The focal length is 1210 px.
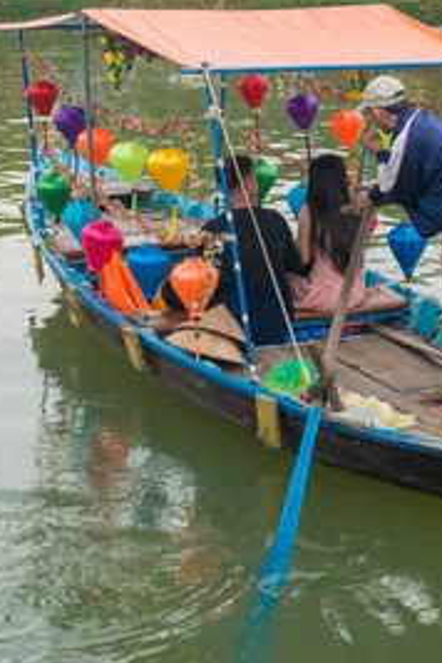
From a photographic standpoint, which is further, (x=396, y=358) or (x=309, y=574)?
(x=396, y=358)

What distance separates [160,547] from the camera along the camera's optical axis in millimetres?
5986

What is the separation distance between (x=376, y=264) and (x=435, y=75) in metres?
13.0

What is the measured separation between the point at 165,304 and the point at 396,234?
6.16ft

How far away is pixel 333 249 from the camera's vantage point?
292 inches

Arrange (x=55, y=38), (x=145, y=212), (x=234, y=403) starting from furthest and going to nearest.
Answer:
(x=55, y=38) → (x=145, y=212) → (x=234, y=403)

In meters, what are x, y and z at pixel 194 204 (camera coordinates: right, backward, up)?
(-0.22, -10.15, 1.07)

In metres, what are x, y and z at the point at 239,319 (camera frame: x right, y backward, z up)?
(0.11, -7.11, 0.08)

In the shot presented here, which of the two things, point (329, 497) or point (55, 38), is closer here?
point (329, 497)

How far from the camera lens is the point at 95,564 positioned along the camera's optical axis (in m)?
5.81

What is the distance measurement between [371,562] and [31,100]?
553 centimetres

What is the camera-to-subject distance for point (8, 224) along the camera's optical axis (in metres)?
12.1

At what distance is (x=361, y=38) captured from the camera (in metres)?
7.50

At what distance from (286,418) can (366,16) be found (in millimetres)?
3170

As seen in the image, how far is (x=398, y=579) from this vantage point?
5767 millimetres

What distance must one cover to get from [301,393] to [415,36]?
2.77 m

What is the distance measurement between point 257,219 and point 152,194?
13.4 ft

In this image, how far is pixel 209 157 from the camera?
16424mm

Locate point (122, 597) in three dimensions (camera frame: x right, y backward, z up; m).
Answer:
(-0.45, -5.55, -1.20)

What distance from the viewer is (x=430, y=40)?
25.1 ft

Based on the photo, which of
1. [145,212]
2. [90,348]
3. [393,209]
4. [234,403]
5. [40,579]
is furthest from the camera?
[393,209]

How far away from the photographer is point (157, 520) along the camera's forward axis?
20.6 ft

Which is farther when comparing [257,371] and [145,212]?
[145,212]
